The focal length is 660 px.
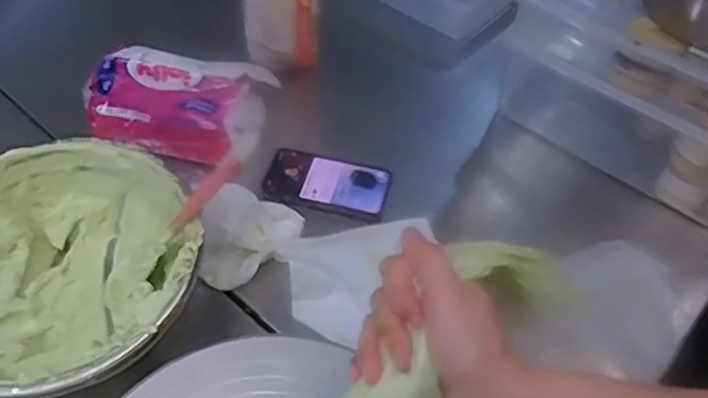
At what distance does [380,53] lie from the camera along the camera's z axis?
0.919 m

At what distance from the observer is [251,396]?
0.498 meters

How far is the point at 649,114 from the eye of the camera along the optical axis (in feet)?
2.285

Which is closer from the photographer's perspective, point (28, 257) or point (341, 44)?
point (28, 257)

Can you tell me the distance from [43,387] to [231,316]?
200mm

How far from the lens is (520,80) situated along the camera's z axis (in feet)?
2.798

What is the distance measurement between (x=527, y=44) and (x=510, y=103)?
109mm

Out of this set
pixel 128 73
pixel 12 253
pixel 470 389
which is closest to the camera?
pixel 470 389

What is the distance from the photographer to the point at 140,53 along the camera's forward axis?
2.581ft

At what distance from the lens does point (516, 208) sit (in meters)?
0.791

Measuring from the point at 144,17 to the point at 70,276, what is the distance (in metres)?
0.818

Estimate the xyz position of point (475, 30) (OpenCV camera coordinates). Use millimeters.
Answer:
(173, -239, 942)

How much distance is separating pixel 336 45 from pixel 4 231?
1.592 ft

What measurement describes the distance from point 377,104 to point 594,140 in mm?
297

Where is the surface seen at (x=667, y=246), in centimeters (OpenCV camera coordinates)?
(35.2, 5.3, 74.6)

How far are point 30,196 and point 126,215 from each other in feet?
0.322

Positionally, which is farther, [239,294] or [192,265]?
[239,294]

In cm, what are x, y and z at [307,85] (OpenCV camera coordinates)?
(-6.5, -16.1, 94.4)

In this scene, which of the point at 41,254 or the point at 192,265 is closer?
the point at 192,265

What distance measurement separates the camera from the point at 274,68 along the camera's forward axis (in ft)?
2.948

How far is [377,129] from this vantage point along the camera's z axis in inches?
37.18

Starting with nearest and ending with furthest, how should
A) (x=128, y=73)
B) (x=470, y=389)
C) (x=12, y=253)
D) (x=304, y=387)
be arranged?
1. (x=470, y=389)
2. (x=304, y=387)
3. (x=12, y=253)
4. (x=128, y=73)

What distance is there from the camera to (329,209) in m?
0.764
